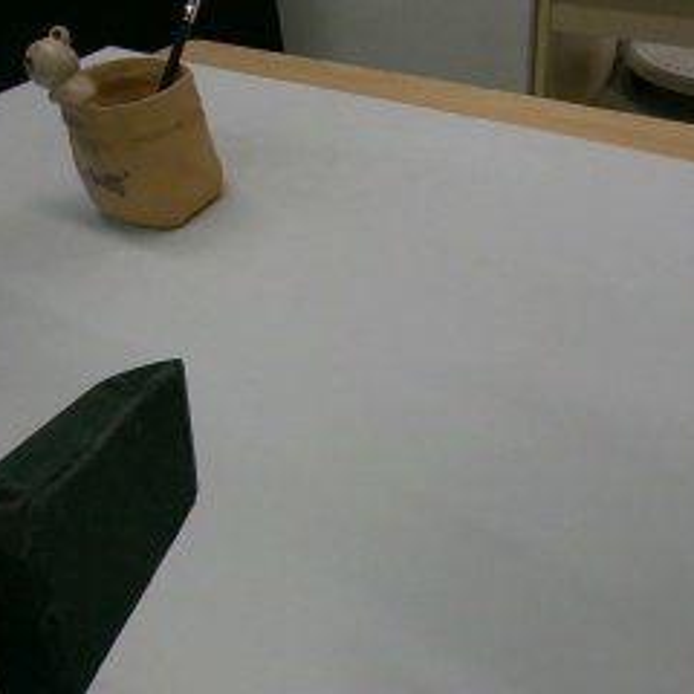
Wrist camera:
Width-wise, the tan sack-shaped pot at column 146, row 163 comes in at 8 cm.
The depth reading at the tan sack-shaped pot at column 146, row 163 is 35 cm.
